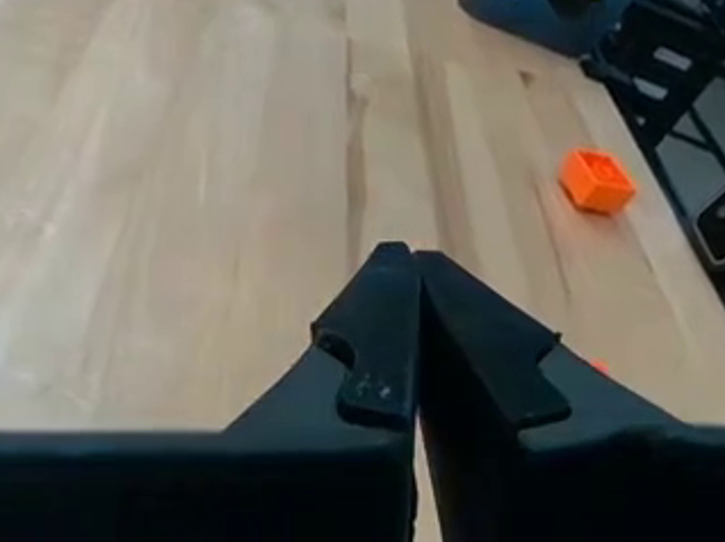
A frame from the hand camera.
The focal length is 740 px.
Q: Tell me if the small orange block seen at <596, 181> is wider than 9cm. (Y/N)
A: N
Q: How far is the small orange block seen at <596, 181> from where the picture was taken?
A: 43.5cm
